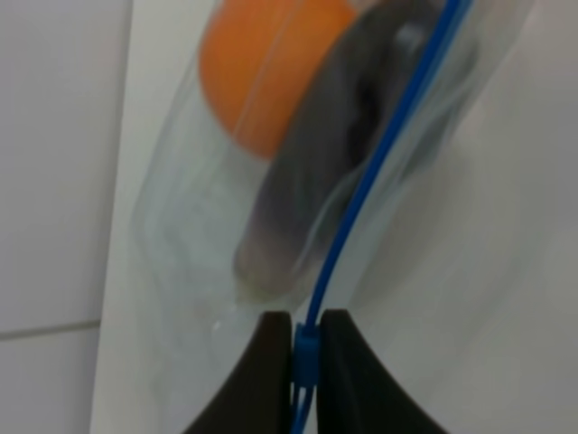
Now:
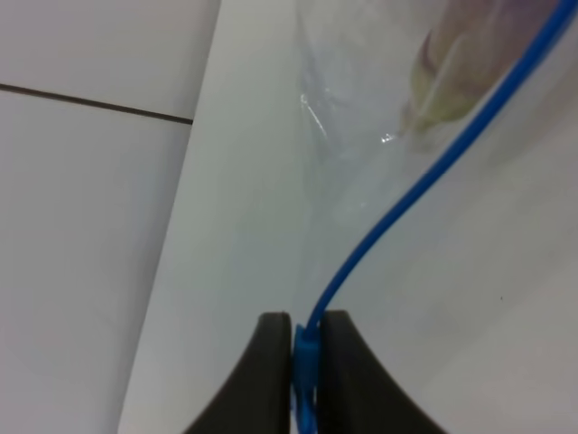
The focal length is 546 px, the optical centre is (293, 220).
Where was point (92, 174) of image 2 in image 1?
[1, 394]
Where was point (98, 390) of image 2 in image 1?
out of view
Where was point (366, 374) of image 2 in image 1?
on the gripper
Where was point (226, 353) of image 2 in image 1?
out of view
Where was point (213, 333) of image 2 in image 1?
out of view
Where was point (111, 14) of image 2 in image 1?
[4, 246]
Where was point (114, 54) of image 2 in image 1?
[11, 280]
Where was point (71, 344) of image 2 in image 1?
out of view
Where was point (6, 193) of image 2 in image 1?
out of view
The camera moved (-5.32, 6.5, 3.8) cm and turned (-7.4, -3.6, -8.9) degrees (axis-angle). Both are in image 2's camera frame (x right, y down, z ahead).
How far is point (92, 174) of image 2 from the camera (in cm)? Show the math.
Match in image 1: (1, 394)
Lens distortion: small
Without the rotation = (1, 394) rotated by (7.4, 3.6, 8.9) degrees = (34, 274)
Parallax in y = 274 - 174 = 100 px
Pixels from centre = 274 - 220 = 54 px
Depth = (focal length · move down - pixels from centre · move ahead) / parallax = (546 · 6.5 - 54 · 3.8) / 100 = (3549 - 205.2) / 100 = 3343.8 / 100 = 33.4 cm
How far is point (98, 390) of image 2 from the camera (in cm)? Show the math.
Match in image 1: out of view, so can't triangulate
Depth by eye ≈ 38.9 cm
